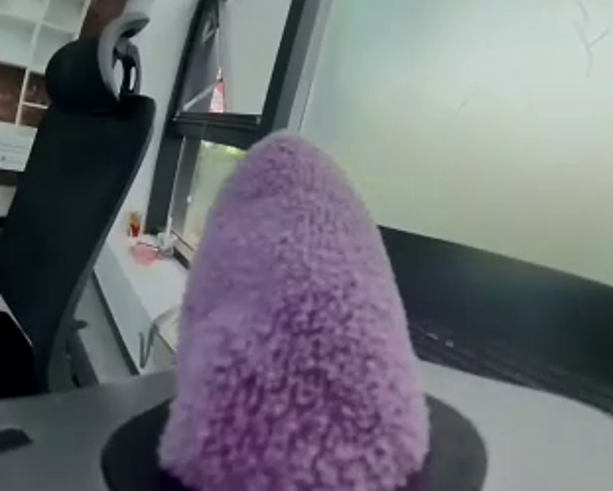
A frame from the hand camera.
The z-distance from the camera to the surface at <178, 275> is 132.3 centimeters.
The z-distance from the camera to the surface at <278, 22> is 109.4 centimeters.
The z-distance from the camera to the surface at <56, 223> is 39.0 centimeters.
